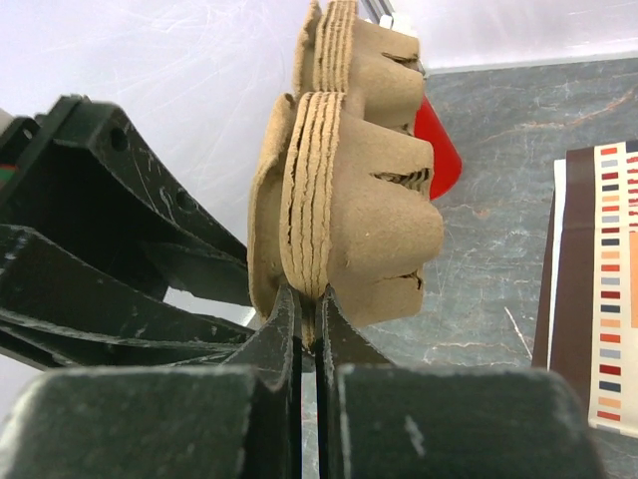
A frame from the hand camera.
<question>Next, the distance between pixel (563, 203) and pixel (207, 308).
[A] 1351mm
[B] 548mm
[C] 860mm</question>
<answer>[B]</answer>
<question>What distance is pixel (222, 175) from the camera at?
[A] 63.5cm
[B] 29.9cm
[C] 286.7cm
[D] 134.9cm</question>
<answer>[A]</answer>
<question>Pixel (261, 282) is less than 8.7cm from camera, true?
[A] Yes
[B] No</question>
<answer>[B]</answer>
